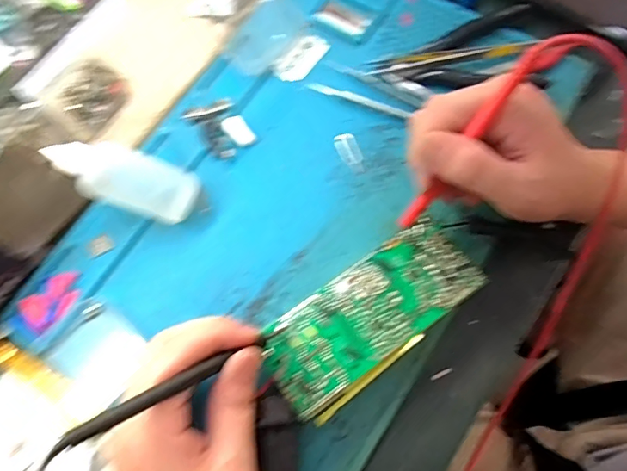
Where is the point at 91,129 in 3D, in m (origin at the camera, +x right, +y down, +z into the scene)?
(-0.168, -0.080, 0.388)

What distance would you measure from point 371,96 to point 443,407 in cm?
21.9

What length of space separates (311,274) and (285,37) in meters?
0.19

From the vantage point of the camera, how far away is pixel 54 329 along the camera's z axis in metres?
0.33

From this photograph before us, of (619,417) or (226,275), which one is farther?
(619,417)

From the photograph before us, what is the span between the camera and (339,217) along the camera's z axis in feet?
1.12

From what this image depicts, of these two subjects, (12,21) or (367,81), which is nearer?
(367,81)

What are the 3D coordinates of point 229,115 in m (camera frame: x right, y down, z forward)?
(-0.062, -0.088, 0.373)

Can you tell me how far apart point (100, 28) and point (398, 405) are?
366 millimetres

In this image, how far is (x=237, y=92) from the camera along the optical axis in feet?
1.24

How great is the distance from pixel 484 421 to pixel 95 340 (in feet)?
1.26

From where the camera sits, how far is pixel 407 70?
366 millimetres

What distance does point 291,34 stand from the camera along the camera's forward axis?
39.6cm

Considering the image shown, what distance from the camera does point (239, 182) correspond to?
1.170 ft

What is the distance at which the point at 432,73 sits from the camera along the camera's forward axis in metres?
0.36

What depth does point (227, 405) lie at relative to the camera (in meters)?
0.24

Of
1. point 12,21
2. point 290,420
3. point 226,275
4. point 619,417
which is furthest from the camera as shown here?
point 619,417

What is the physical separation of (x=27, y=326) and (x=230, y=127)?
0.19 meters

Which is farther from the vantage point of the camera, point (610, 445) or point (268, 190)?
point (610, 445)

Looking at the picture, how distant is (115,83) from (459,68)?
0.26 meters

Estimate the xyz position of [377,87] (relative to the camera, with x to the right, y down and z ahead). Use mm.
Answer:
(47, -108, 364)

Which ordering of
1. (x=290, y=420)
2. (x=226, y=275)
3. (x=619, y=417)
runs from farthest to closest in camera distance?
1. (x=619, y=417)
2. (x=226, y=275)
3. (x=290, y=420)

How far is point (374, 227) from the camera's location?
0.34 meters
